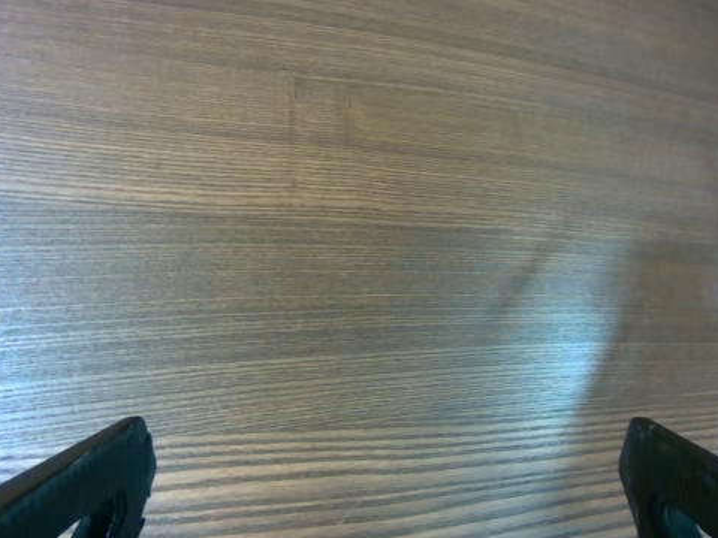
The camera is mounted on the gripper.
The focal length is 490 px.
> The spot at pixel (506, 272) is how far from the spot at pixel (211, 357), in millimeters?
189 mm
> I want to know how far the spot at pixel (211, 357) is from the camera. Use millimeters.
252 mm
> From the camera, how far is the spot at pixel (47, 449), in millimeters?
222 mm
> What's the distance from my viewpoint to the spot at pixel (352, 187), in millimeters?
305 mm
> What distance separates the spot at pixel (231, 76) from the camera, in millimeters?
305 mm
